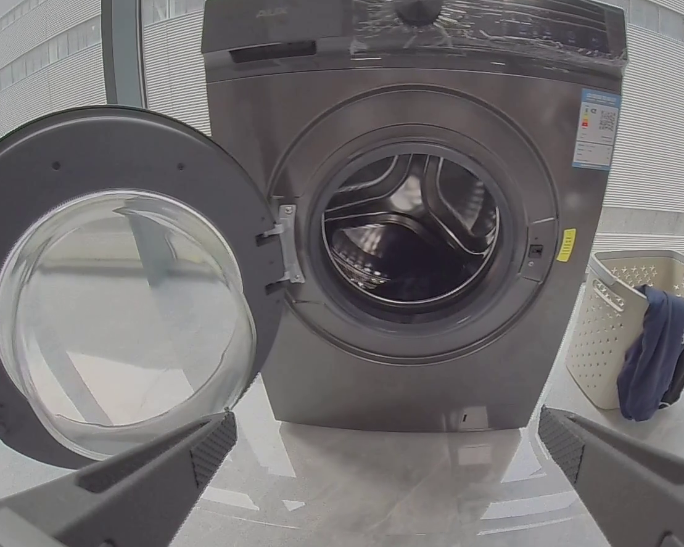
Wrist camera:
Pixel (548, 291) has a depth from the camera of 456 millimetres.
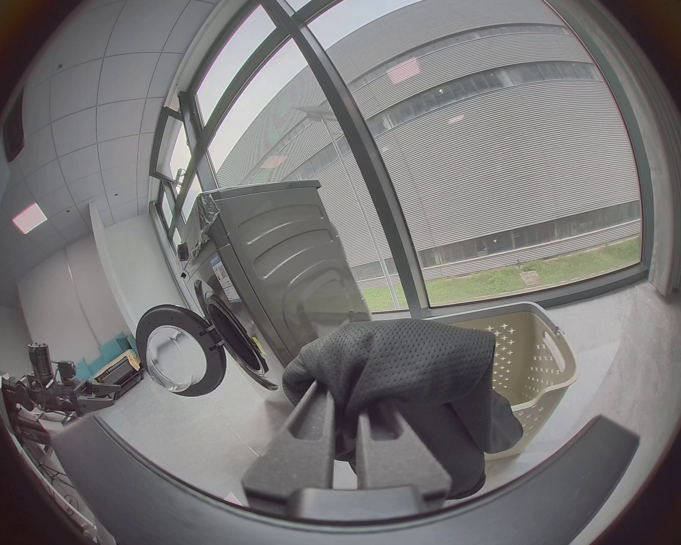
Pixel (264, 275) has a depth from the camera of 389 millimetres.
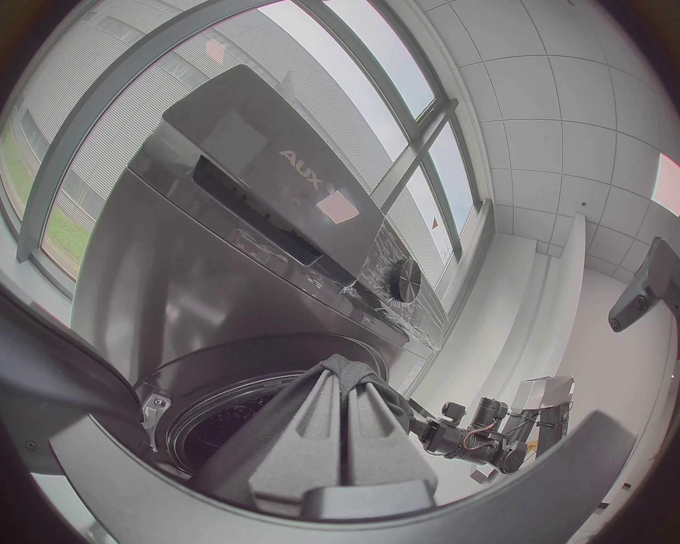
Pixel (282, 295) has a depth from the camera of 159 millimetres.
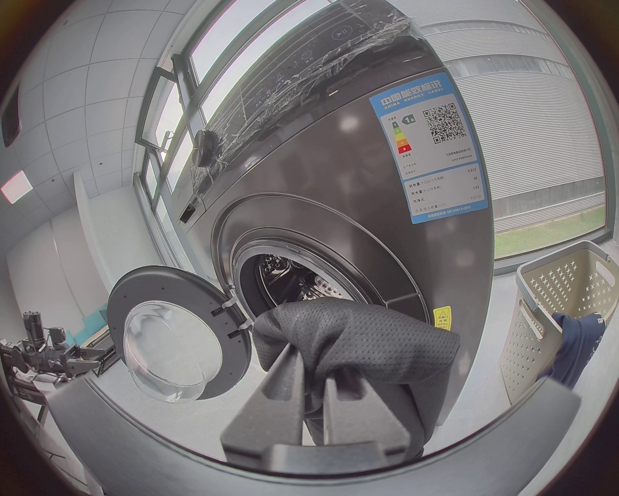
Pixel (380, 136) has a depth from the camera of 111 millimetres.
